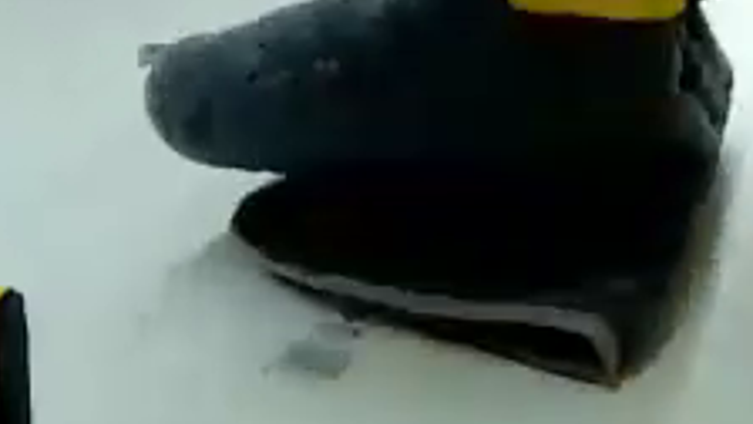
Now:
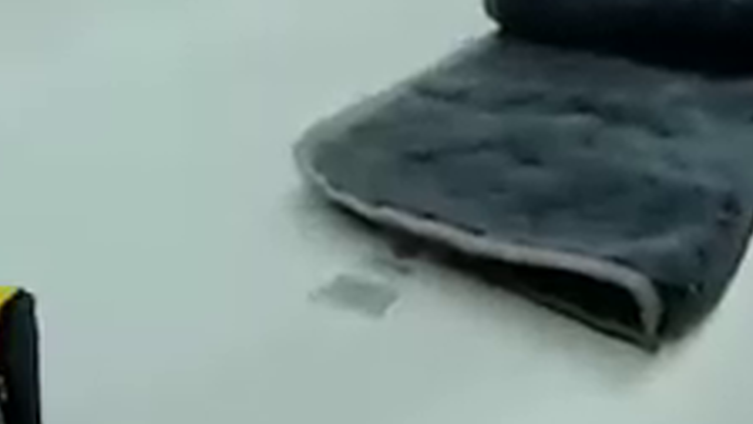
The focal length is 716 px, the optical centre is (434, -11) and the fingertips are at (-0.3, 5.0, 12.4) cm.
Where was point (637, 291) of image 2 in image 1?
[593, 334]
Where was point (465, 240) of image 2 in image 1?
[414, 301]
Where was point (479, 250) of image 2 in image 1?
[428, 309]
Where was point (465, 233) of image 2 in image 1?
[414, 294]
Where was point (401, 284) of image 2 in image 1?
[354, 347]
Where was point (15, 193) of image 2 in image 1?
out of view
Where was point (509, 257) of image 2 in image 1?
[460, 314]
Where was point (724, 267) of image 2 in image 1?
[680, 303]
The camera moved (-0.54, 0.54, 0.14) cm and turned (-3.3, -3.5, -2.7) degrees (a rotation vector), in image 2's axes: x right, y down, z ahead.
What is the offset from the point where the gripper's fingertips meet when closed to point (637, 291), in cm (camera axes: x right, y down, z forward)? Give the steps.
Same point in image 1: (593, 334)
Lens distortion: too large to triangulate
Estimated depth ≈ 18.0 cm
Right of the camera ≈ 5.6 cm
Down from the camera ≈ 8.4 cm
Offset = (right, down, depth) - fingertips = (5.6, 8.4, 18.0) - (-0.3, 5.0, 12.4) = (5.9, 3.4, 5.6) cm
Between the fingers? no
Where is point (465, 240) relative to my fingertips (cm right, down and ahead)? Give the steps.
Same point in image 1: (414, 301)
Lens distortion: too large to triangulate
Estimated depth ≈ 21.4 cm
Right of the camera ≈ 1.0 cm
Down from the camera ≈ 7.9 cm
Offset = (right, down, depth) - fingertips = (1.0, 7.9, 21.4) - (-0.3, 5.0, 12.4) = (1.3, 2.9, 9.0) cm
Between the fingers? no
